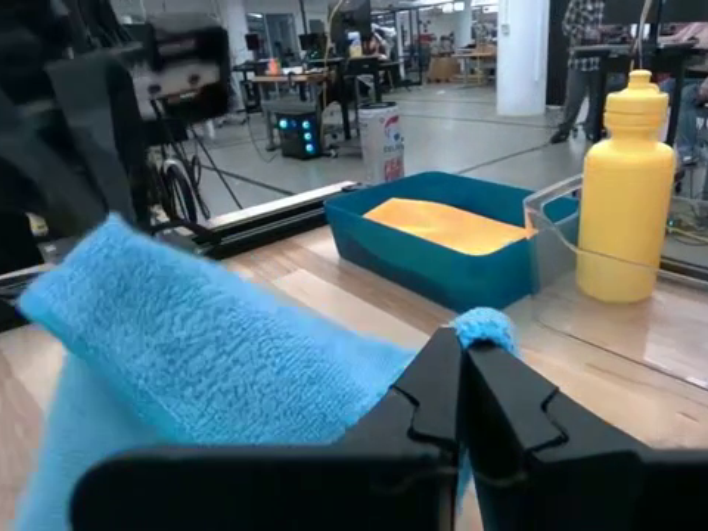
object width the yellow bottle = 0.07m
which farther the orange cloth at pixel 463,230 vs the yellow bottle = The orange cloth
